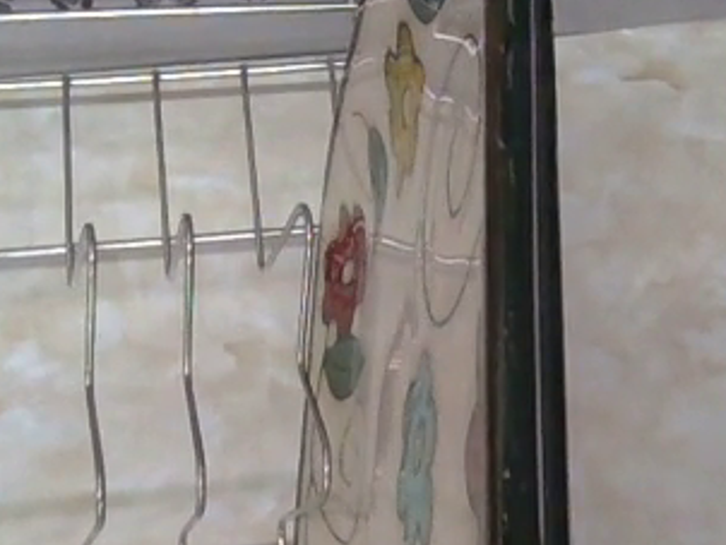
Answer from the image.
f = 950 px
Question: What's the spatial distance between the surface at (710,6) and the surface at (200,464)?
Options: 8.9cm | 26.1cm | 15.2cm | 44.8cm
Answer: 26.1cm

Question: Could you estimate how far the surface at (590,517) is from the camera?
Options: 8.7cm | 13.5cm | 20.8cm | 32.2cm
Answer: 32.2cm

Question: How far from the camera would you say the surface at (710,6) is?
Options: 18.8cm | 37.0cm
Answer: 37.0cm

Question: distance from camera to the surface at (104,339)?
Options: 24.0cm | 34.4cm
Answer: 34.4cm

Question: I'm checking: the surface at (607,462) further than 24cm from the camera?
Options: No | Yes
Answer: Yes

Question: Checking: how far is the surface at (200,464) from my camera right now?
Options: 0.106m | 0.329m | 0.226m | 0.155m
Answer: 0.329m

